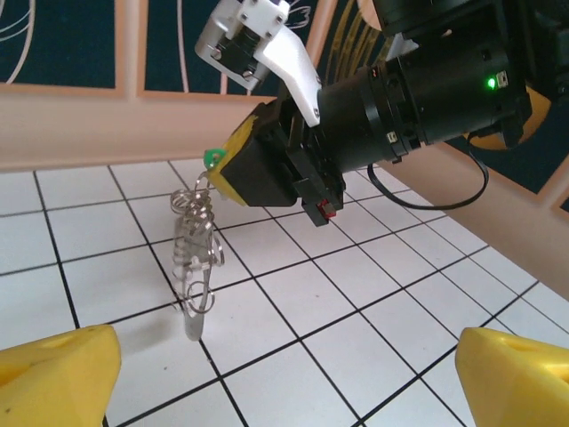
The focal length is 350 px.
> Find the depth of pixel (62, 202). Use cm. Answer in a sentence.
The depth is 47.1 cm.
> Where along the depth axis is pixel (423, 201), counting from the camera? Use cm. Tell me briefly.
Roughly 76.7 cm from the viewpoint.
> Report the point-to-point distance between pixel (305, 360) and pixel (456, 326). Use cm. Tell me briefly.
Just about 23.6 cm.
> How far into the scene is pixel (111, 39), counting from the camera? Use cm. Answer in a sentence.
I'd say 50.0 cm.
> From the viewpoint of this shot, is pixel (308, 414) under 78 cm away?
Yes.
